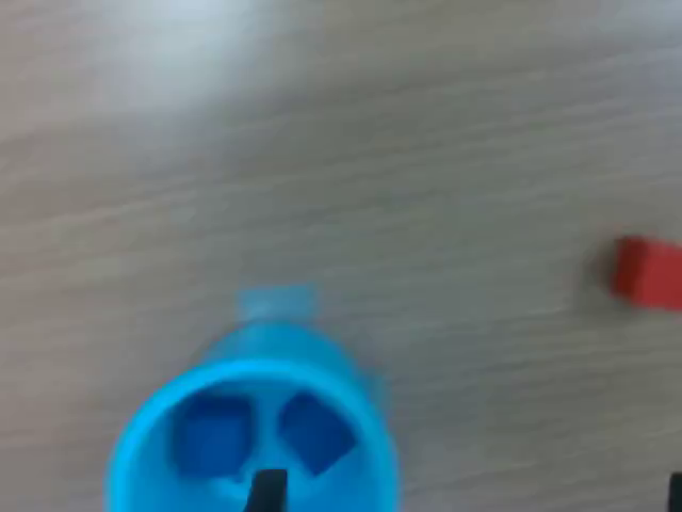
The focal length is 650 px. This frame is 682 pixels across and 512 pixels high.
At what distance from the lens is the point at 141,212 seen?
0.282 m

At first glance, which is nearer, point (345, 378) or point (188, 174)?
point (345, 378)

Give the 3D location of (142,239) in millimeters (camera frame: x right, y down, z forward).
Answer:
(-86, -8, 284)

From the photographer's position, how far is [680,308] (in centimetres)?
26.6

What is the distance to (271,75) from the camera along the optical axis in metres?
0.272

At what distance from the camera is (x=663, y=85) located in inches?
10.81

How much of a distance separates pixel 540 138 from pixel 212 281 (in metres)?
0.155

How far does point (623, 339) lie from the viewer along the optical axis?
0.296 m

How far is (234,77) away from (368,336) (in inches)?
4.96

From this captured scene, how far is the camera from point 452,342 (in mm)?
295

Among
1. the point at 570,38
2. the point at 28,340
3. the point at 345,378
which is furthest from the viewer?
the point at 28,340

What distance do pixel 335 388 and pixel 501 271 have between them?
10.6 centimetres

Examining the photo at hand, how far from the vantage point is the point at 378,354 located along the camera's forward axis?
0.970 feet

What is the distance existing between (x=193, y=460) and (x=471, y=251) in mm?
147

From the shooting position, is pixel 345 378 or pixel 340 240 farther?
pixel 340 240

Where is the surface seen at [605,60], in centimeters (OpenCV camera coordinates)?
(11.0, -8.2, 27.2)

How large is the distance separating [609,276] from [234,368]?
172 mm

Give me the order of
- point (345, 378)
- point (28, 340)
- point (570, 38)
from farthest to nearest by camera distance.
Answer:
point (28, 340), point (570, 38), point (345, 378)

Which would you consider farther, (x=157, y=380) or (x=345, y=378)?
(x=157, y=380)

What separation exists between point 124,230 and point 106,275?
0.022 m

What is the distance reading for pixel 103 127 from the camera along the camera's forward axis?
27.5 centimetres

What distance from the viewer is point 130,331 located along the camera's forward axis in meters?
0.292

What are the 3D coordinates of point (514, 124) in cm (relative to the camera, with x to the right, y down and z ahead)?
(7.4, -5.7, 27.7)
